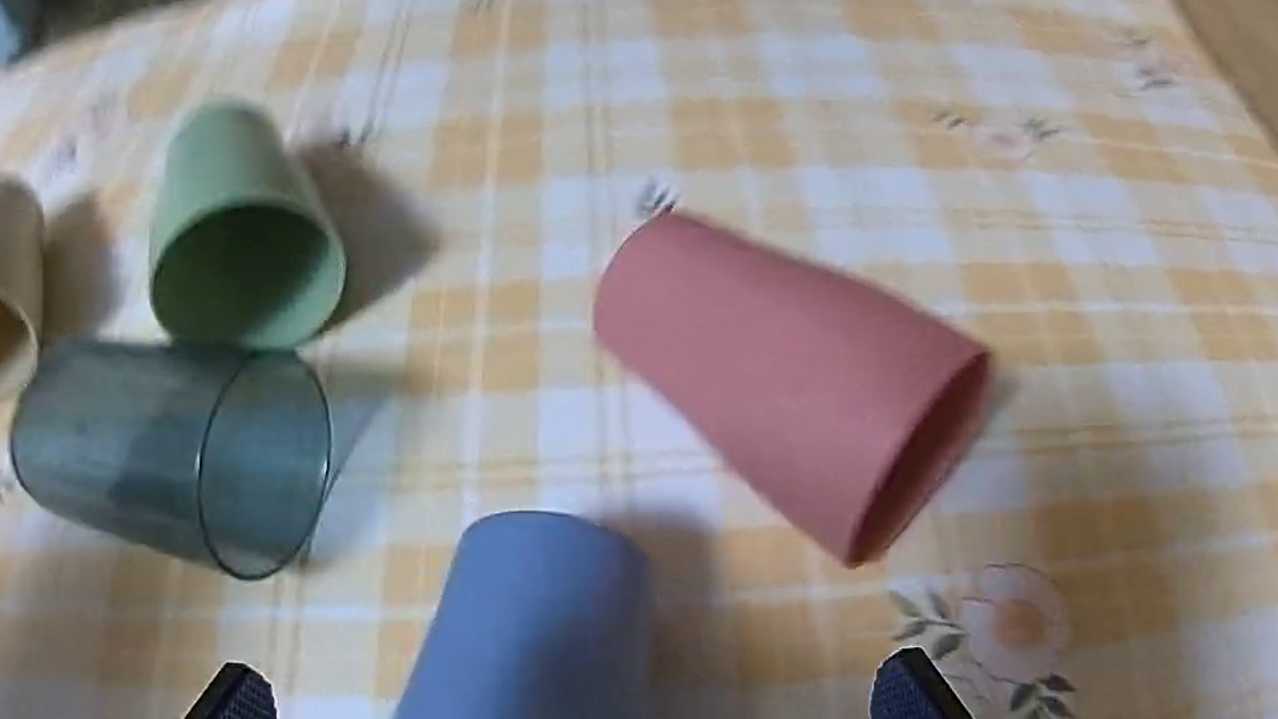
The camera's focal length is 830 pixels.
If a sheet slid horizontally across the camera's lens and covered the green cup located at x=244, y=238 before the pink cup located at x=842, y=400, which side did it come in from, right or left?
left

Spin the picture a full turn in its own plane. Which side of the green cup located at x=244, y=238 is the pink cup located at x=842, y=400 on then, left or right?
right

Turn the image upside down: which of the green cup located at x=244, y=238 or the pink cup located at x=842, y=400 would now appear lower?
the green cup

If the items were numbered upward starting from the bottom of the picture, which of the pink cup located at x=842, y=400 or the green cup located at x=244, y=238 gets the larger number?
the green cup

